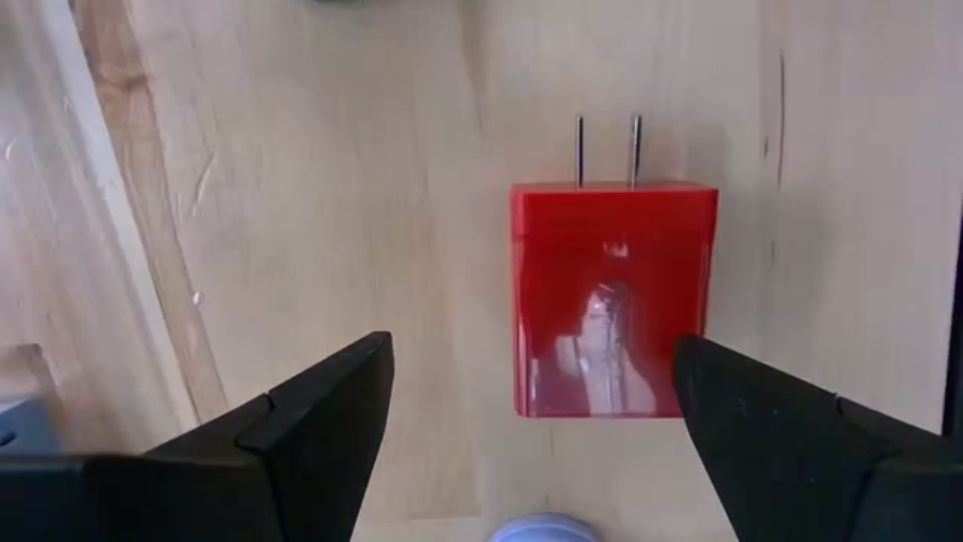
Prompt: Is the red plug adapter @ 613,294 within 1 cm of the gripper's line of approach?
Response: Nope

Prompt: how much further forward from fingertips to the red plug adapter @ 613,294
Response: Still 0.8 cm.

